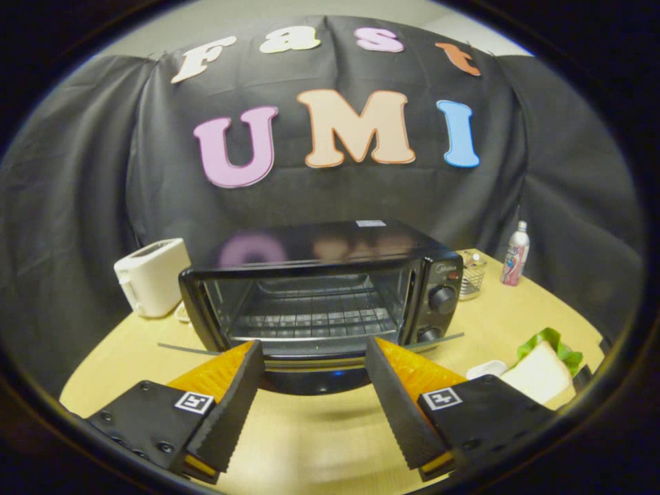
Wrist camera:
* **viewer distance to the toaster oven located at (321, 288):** 447 millimeters.
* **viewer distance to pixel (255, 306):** 378 millimeters.
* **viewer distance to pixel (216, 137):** 611 millimeters.
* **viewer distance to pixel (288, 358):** 274 millimeters.
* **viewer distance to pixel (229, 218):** 716 millimeters.
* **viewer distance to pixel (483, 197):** 719 millimeters.
